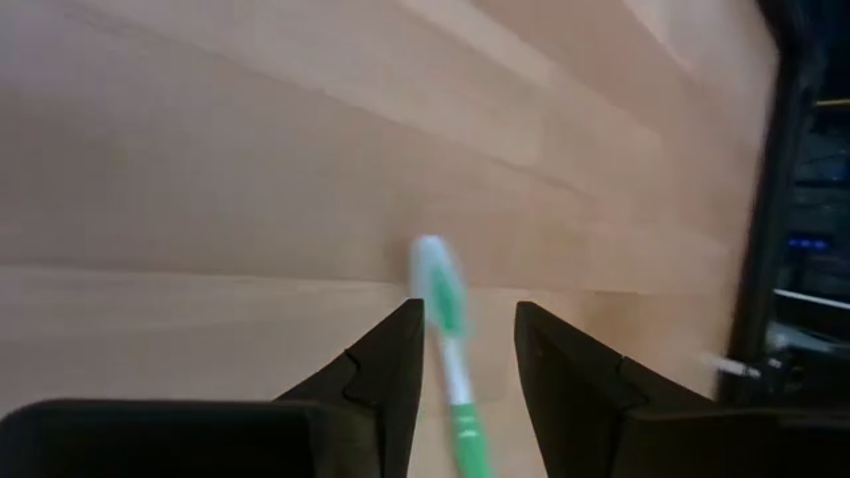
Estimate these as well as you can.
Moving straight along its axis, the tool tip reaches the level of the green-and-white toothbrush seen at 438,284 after 3.0 cm.
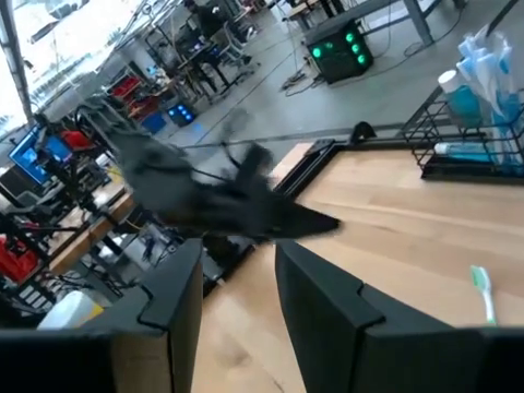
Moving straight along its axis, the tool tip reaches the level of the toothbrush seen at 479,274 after 25.5 cm.
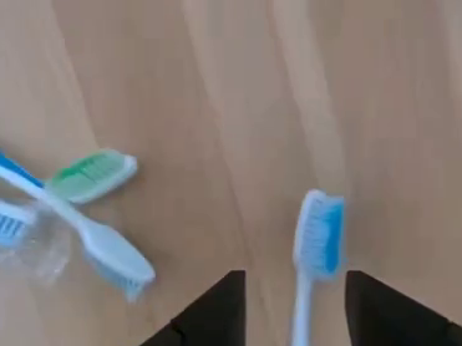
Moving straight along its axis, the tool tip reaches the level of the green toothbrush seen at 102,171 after 5.8 cm.
